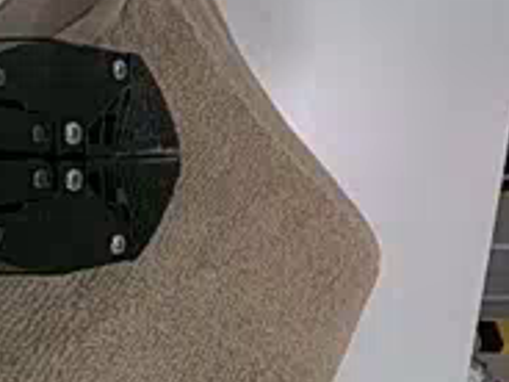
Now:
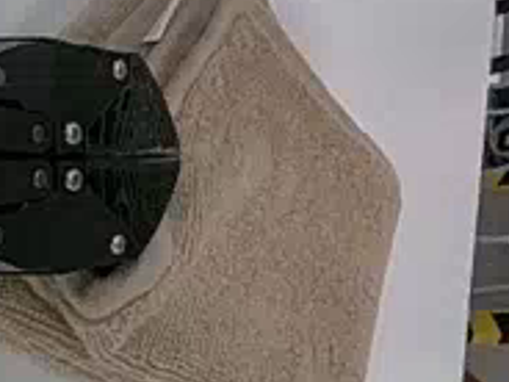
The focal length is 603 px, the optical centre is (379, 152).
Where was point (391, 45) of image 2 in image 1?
[387, 40]
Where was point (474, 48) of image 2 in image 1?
[501, 46]
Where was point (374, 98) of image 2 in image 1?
[357, 106]
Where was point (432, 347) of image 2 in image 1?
out of view
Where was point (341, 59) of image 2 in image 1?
[312, 57]
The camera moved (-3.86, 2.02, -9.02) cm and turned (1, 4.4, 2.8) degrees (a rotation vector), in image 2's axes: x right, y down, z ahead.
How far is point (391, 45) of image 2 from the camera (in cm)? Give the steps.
In image 1: (387, 40)
Lens distortion: small
Without the rotation = (387, 40) rotated by (-1, -4.4, -2.8) degrees = (335, 51)
Shift in x = 335 - 391 = -56 px
Pixels from centre = 335 - 379 = -44 px
Depth = (focal length × move right - pixels from centre × move ahead) / shift = (603 × (-3.86) - (-44) × (-9.02)) / (-56) = (-2327.58 - 396.88) / (-56) = -2724.46 / (-56) = 48.7 cm
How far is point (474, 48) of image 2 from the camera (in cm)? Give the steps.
In image 1: (501, 46)
Lens distortion: small
Without the rotation = (501, 46) rotated by (-1, -4.4, -2.8) degrees = (448, 53)
Shift in x = 448 - 474 = -26 px
Pixels from centre = 448 - 379 = 69 px
Depth = (focal length × move right - pixels from centre × move ahead) / shift = (603 × (-3.86) - 69 × (-9.02)) / (-26) = (-2327.58 - (-622.38)) / (-26) = -1705.2 / (-26) = 65.6 cm
